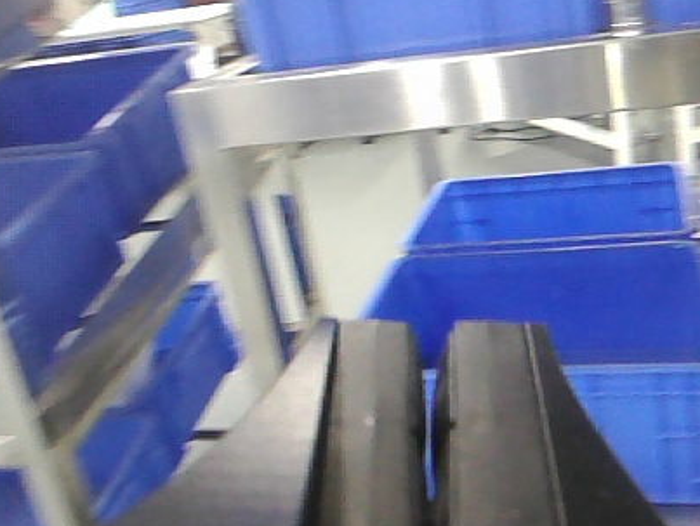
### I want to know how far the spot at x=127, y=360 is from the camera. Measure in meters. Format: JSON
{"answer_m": 1.087}

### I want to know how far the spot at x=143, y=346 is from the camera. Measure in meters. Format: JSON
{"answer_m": 1.116}

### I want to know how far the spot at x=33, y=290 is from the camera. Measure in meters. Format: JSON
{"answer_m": 1.004}

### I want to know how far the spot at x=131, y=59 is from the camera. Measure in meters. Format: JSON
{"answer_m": 1.371}

